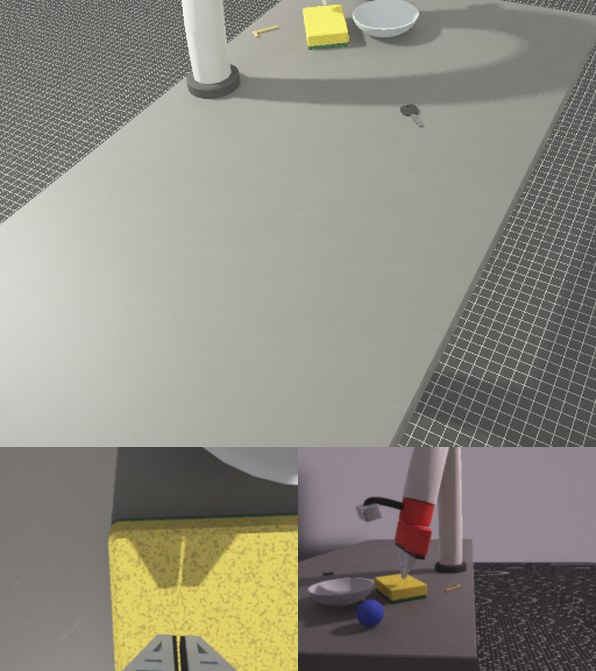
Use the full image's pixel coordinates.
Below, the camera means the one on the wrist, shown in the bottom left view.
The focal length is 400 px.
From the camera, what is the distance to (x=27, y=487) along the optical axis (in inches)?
5.97

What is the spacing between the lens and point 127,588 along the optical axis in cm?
13.5

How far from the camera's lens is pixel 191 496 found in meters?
0.157

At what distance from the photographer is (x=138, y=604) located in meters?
0.136

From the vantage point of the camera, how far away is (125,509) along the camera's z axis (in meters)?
0.156

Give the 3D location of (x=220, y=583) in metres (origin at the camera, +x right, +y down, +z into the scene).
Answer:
(0.024, 0.008, 0.136)

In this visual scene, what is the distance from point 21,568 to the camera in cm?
15.9

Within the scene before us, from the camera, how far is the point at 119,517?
15.7cm

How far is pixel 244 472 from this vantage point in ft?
0.510

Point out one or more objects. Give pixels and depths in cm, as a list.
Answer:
- sponge (281,599): 13.9 cm

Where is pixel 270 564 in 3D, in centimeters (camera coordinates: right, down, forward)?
(4.1, 0.2, 13.6)
